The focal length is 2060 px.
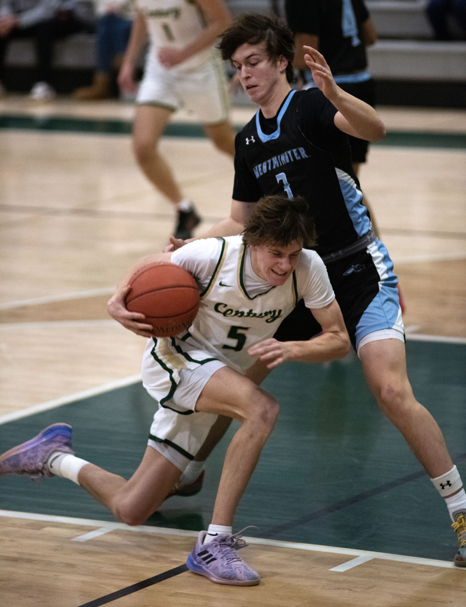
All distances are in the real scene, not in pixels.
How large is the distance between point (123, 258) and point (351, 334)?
25.3 ft

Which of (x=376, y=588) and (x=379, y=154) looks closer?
(x=376, y=588)

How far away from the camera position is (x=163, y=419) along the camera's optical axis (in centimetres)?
699

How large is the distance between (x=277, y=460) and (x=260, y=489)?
575mm

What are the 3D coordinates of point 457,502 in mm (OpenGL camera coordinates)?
(729, -647, -6695)

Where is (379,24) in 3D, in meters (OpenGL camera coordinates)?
(2.22, 4.25, -31.27)

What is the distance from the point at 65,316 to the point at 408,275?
261 cm

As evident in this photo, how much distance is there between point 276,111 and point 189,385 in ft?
3.67

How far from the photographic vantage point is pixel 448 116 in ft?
90.6

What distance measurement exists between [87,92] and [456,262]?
18.4m

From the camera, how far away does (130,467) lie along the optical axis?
26.8ft

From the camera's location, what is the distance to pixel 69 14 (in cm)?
3219

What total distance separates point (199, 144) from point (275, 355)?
754 inches

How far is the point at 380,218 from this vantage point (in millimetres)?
17203

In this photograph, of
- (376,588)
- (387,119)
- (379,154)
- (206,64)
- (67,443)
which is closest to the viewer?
(376,588)

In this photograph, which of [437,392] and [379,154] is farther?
[379,154]

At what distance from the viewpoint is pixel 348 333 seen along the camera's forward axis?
730 centimetres

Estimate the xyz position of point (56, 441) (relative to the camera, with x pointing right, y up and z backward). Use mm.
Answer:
(-648, -506, -7559)

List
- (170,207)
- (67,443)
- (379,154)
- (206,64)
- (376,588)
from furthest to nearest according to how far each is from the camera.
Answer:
(379,154), (170,207), (206,64), (67,443), (376,588)

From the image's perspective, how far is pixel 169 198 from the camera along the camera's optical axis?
50.0 feet

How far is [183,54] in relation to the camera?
565 inches

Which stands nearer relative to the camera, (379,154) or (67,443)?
(67,443)

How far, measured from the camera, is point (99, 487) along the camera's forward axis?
7164 mm
